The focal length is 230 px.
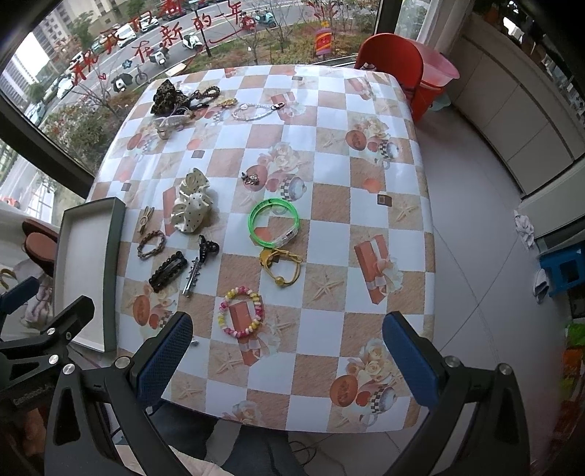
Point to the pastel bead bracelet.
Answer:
(241, 311)

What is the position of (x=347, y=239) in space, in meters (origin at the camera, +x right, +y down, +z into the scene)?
(0.092, -0.016, 0.334)

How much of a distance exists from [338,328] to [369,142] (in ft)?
1.110

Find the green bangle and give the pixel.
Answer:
(274, 222)

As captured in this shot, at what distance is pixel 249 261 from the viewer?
332 millimetres

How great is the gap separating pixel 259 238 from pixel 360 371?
0.826 feet

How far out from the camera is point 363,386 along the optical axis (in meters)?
0.275

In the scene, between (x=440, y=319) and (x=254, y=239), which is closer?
(x=254, y=239)

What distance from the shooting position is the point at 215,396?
11.07 inches

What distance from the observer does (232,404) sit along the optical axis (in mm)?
277

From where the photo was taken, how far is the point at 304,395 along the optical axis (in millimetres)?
279

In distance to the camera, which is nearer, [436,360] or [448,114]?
[436,360]

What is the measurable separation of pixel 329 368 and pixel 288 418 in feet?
0.337

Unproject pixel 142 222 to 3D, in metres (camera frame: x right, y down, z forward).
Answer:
(-0.268, -0.053, 0.355)

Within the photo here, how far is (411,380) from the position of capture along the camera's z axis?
0.239 ft

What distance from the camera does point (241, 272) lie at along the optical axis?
32.9 cm

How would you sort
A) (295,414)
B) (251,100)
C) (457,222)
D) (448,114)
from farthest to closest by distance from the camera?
(448,114) → (457,222) → (251,100) → (295,414)

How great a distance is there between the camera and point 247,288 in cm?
32.2

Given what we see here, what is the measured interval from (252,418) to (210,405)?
0.070 meters
